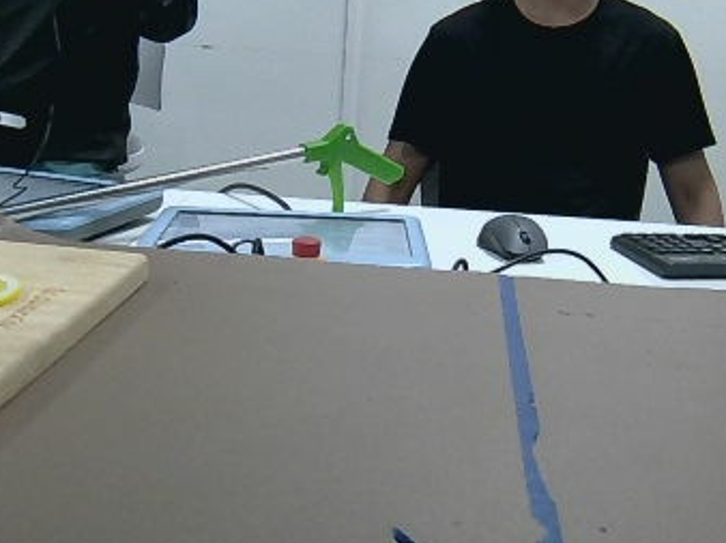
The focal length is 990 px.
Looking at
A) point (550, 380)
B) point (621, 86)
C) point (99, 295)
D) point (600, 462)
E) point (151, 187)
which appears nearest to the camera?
point (600, 462)

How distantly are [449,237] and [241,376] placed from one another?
30.07 inches

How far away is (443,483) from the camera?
1.311 ft

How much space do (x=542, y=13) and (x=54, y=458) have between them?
150.8cm

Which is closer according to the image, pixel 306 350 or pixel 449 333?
pixel 306 350

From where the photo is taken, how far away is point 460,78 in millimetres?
1765

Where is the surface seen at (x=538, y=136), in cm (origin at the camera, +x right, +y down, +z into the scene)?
(30.2, -23.3, 173.9)

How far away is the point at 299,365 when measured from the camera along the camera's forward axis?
0.514 m

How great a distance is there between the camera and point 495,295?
0.652m

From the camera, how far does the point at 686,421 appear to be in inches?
18.69

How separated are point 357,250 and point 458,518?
0.671 meters

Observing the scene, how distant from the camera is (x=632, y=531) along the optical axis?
0.373 metres

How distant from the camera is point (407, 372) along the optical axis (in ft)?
1.684

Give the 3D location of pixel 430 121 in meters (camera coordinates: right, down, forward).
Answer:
(0.121, -0.269, 1.801)

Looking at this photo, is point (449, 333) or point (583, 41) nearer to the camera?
point (449, 333)

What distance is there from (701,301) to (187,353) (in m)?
0.353

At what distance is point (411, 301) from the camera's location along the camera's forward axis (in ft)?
2.070

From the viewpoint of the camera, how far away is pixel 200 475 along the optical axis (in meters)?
0.392

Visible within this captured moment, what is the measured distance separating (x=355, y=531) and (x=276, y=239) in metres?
0.709

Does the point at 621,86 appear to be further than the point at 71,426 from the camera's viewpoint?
Yes

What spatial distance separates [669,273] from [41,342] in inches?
31.55

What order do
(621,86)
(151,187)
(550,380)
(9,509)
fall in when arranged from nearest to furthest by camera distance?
(9,509)
(550,380)
(151,187)
(621,86)

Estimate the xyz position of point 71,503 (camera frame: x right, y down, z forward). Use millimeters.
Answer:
(-109, 87, 366)
